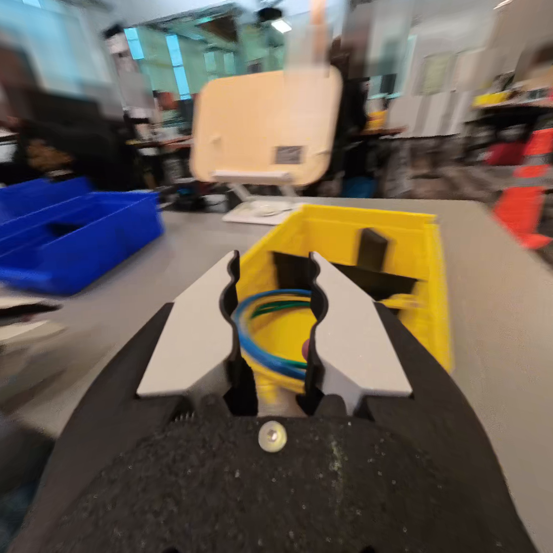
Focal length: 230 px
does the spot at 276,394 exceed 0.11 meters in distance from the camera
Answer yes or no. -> yes
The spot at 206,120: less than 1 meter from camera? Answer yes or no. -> yes
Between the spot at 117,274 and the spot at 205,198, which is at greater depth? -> spot at 205,198
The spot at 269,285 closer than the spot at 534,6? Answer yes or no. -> yes
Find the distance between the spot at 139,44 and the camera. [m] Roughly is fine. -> 4.90
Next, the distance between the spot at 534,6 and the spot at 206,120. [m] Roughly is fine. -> 6.73
